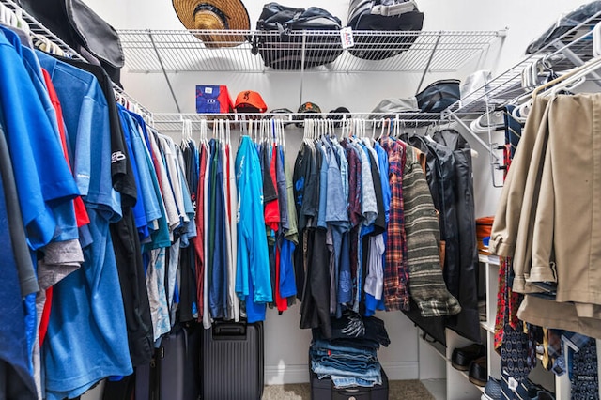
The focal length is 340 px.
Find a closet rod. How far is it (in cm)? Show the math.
Pixel: (305, 115)
Edges: (153, 115), (446, 117)
Apparent span = √((446 − 153)² + (117 − 115)²) = 293 px
Real span ≈ 143.8 cm
Distance from the camera = focal length × real span ÷ apparent span = 340 × 143.8 ÷ 293 = 166.9 cm
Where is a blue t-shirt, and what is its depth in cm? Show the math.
Pixel: (97, 278)
Edges: (85, 72), (88, 388)
Apparent span = √((88 − 85)² + (388 − 72)²) = 316 px
Real span ≈ 77.3 cm
Distance from the camera = focal length × real span ÷ apparent span = 340 × 77.3 ÷ 316 = 83.2 cm
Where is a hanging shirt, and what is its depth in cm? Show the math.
Pixel: (251, 234)
Edges: (245, 136), (256, 320)
Apparent span = √((256 − 245)² + (320 − 136)²) = 184 px
Real span ≈ 72.4 cm
Distance from the camera = focal length × real span ÷ apparent span = 340 × 72.4 ÷ 184 = 133.8 cm
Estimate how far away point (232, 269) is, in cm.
131.9
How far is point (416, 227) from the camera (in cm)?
127.8
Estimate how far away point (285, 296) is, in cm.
135.6
